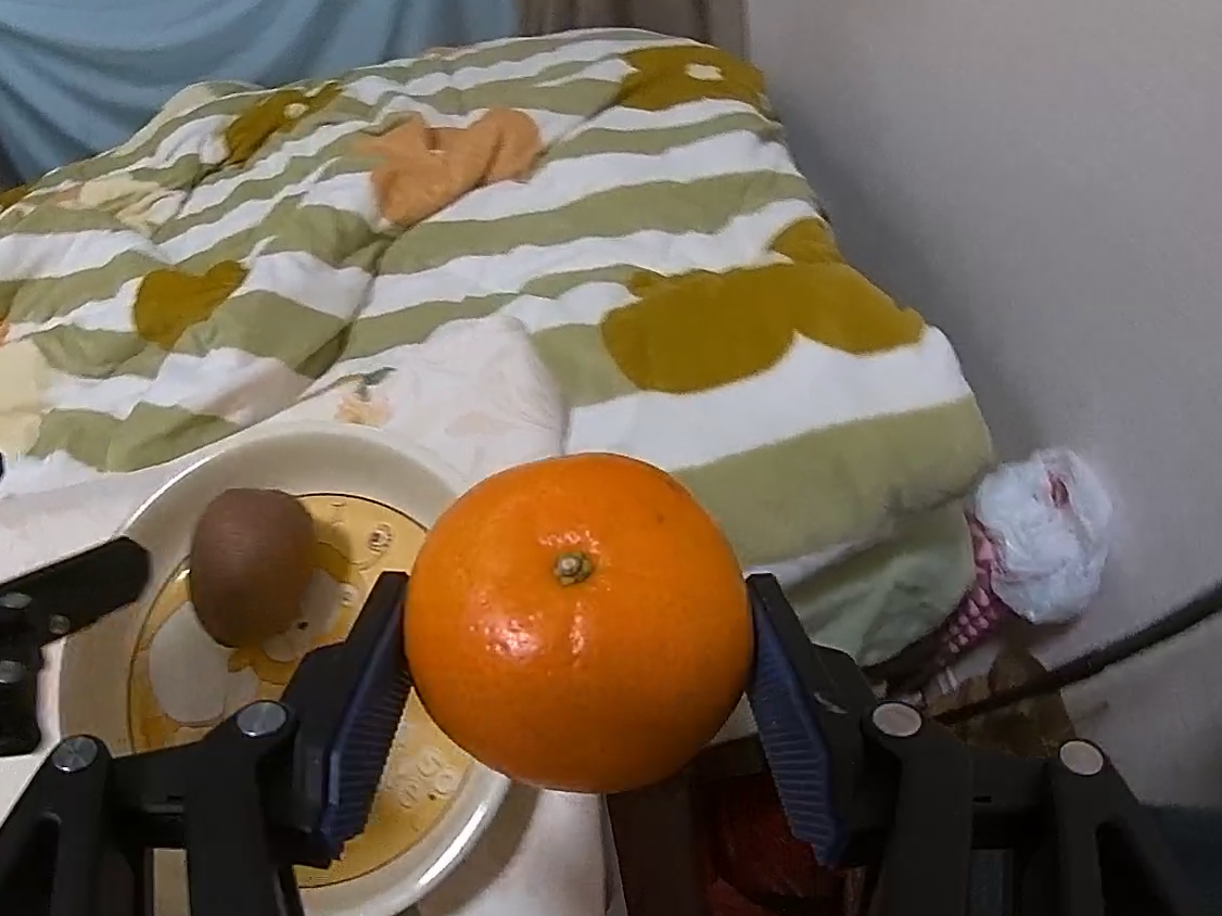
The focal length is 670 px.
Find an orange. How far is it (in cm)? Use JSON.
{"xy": [574, 612], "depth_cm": 9.0}
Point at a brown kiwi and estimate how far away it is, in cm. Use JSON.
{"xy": [255, 534], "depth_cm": 22.1}
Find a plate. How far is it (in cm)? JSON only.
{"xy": [369, 491], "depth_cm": 26.1}
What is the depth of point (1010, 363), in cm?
59.0
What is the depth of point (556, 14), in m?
1.105
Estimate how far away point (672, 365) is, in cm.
44.5
